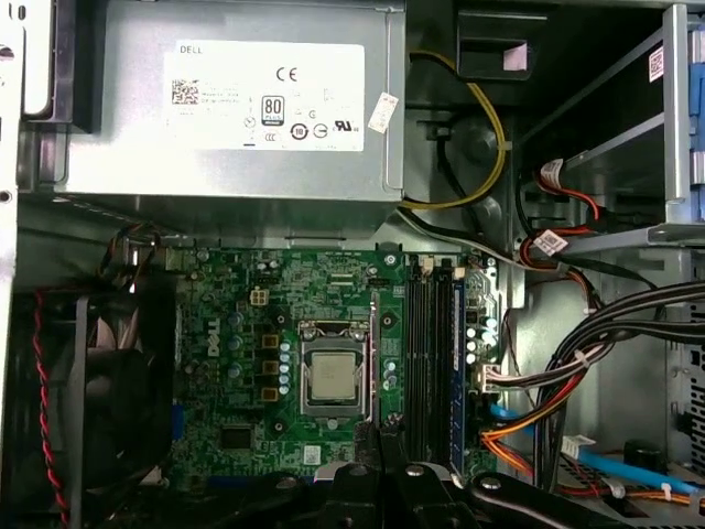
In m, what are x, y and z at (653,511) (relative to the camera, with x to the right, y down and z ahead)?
(0.183, 0.146, 0.262)

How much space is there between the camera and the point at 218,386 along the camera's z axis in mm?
305

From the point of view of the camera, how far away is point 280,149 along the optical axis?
0.169 metres

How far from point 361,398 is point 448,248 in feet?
0.408

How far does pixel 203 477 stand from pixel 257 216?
0.198 m

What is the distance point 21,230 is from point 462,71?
18.9cm

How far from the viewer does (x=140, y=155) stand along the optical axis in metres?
0.167

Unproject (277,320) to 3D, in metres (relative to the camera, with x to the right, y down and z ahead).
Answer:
(-0.052, 0.035, 0.308)

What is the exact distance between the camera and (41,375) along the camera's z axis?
154 mm

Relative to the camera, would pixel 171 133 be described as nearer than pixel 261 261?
Yes

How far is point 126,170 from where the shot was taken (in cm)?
16.6

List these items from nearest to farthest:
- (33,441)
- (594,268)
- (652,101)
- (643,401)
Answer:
1. (33,441)
2. (652,101)
3. (594,268)
4. (643,401)

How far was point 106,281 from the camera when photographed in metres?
0.232

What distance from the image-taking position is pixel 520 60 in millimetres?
177

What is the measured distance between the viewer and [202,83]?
0.552 ft

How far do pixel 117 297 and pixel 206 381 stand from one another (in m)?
0.121

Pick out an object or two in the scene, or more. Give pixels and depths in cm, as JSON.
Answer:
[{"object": "processor socket", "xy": [331, 381], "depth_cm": 30.2}, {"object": "grey power supply", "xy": [221, 133], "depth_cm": 16.8}]

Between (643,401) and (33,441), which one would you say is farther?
(643,401)
